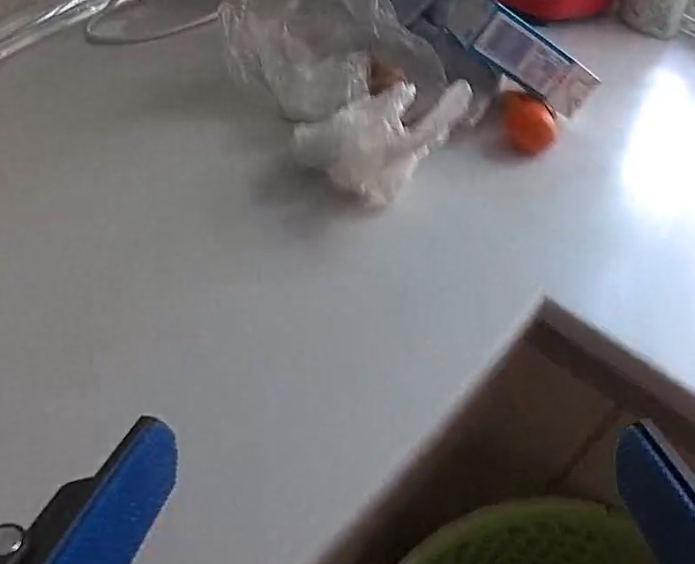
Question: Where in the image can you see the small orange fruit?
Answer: (527, 122)

